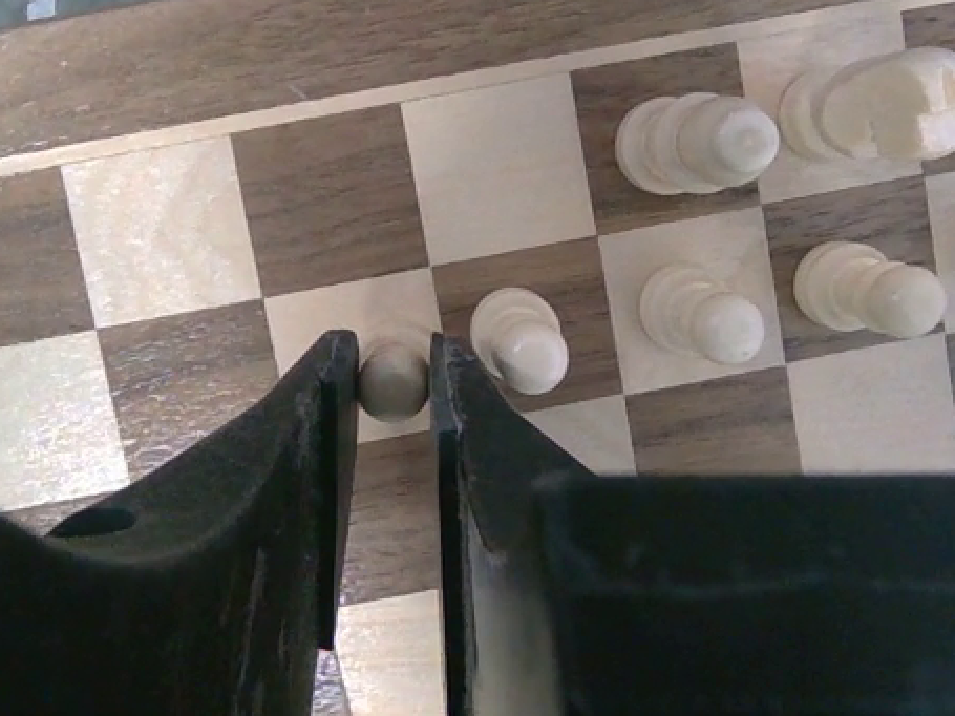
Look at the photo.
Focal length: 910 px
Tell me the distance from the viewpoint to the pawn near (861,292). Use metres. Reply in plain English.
From the lens, the pawn near (861,292) is about 0.150 metres away.
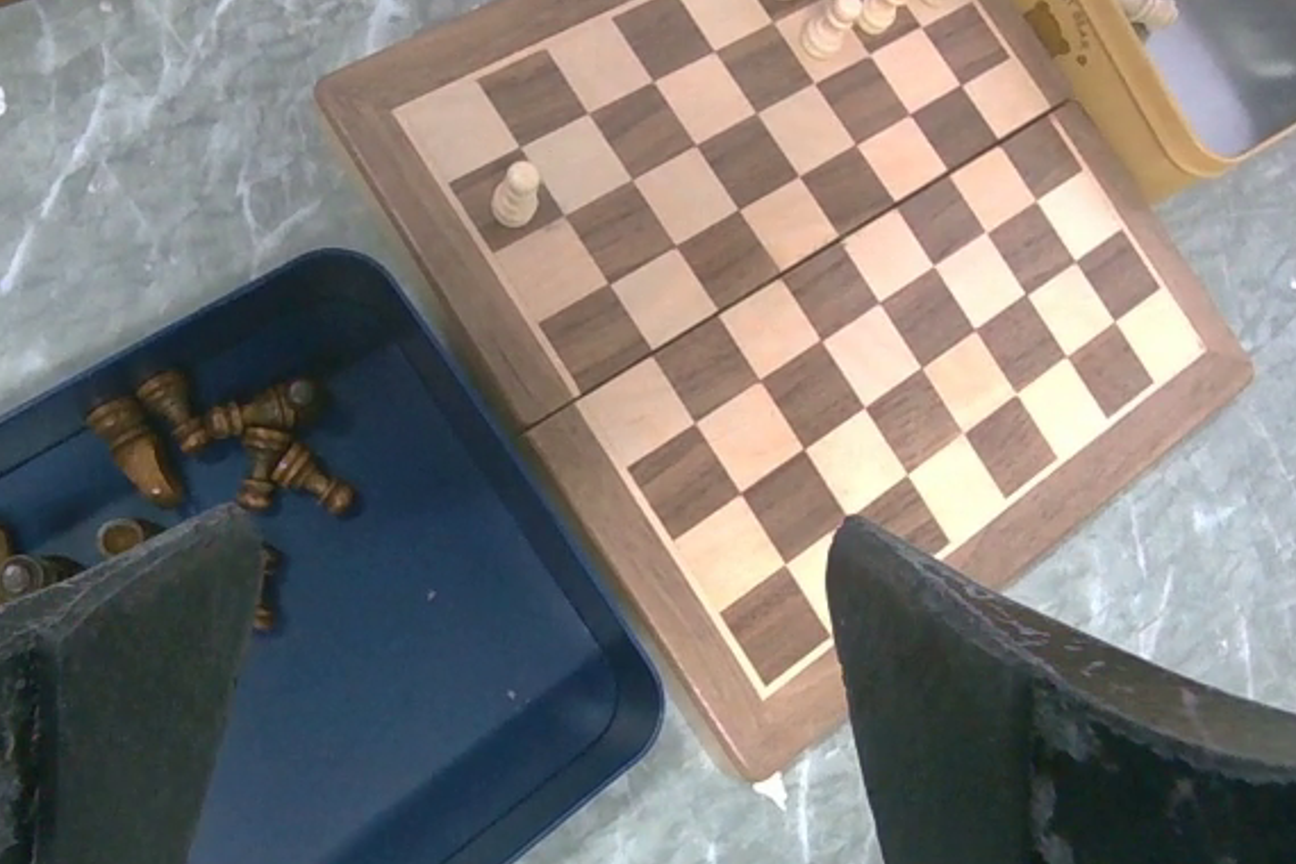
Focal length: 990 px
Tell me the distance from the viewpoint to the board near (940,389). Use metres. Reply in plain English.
From the lens, the board near (940,389) is about 0.378 metres away.
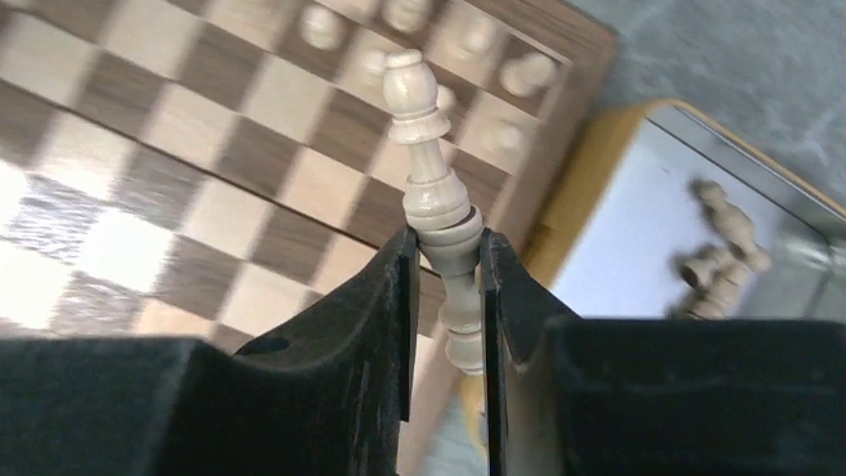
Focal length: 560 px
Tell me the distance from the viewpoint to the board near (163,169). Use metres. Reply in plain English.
From the lens, the board near (163,169) is about 0.238 metres away.
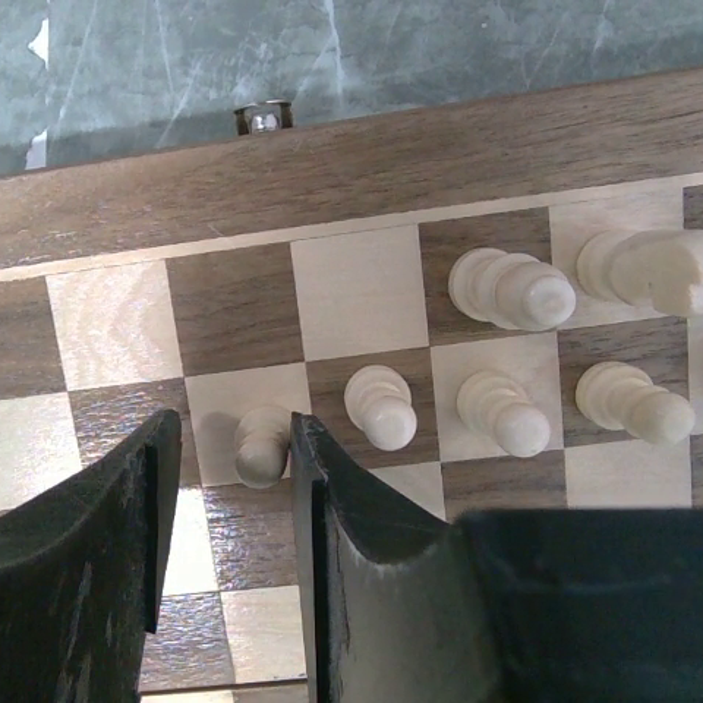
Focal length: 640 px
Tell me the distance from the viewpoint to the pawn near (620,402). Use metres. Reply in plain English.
From the lens, the pawn near (620,402) is about 0.142 metres away.
